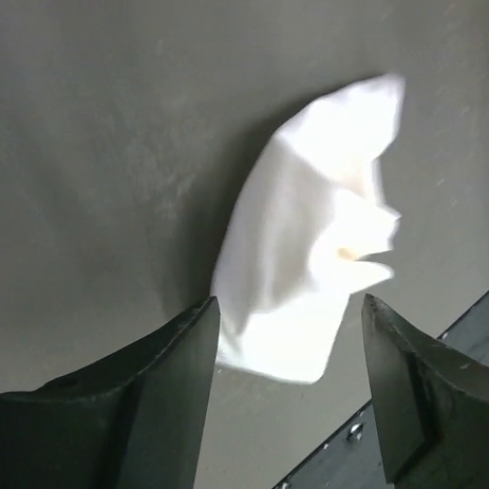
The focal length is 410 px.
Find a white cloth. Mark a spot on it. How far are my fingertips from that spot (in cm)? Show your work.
Where the fingertips would meet: at (288, 307), depth: about 14.9 cm
White cloth: at (309, 215), depth: about 16.6 cm
Forward = object depth - fingertip depth = 16.6 - 14.9 = 1.7 cm
Right of the fingertips: about 0.9 cm
Down from the fingertips: about -3.5 cm
Distance = sqrt(forward^2 + right^2 + down^2) = sqrt(1.7^2 + 0.9^2 + (-3.5)^2) = 4.0 cm
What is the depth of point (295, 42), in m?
0.201
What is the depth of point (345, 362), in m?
0.280
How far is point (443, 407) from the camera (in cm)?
6.9
